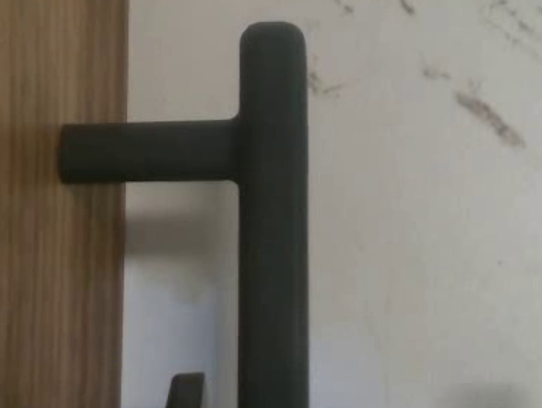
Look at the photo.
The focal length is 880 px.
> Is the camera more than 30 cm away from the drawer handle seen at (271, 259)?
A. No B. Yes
A. No
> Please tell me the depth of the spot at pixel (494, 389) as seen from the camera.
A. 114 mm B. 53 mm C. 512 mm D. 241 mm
D. 241 mm
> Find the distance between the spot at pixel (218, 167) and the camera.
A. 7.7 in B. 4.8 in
A. 7.7 in
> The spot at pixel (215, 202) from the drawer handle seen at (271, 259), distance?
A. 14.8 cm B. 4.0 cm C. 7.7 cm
C. 7.7 cm
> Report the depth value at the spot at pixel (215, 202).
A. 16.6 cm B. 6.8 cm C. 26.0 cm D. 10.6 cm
C. 26.0 cm
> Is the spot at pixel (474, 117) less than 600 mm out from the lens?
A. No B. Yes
B. Yes
